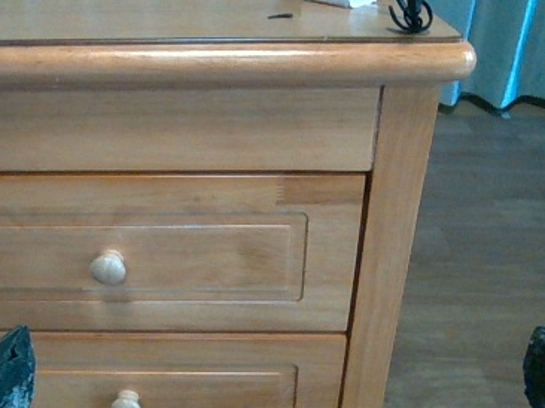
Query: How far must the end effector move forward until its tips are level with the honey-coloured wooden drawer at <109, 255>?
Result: 28.5 centimetres or so.
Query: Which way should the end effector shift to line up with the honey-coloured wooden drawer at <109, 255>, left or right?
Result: The answer is left.
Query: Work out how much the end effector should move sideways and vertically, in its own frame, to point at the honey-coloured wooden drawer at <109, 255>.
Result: It's 9.1 centimetres left and 17.9 centimetres down.
